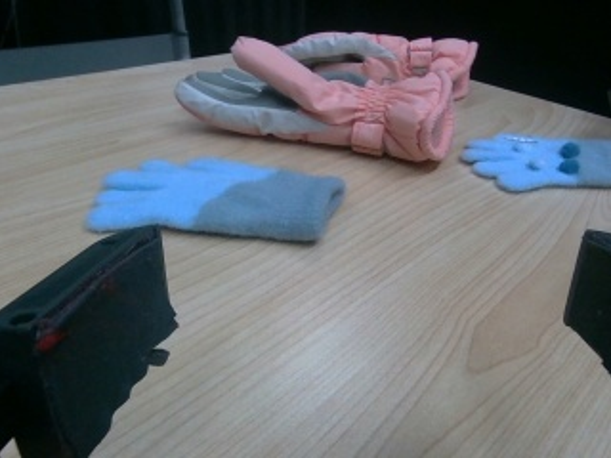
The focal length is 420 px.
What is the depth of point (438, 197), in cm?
26.2
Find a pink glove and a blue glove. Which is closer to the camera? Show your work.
Pink glove: at (398, 60), depth ≈ 40.8 cm
Blue glove: at (531, 163), depth ≈ 29.1 cm
Comparison: 29.1 < 40.8
Answer: blue glove
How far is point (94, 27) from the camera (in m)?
1.503
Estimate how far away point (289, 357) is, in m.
0.156
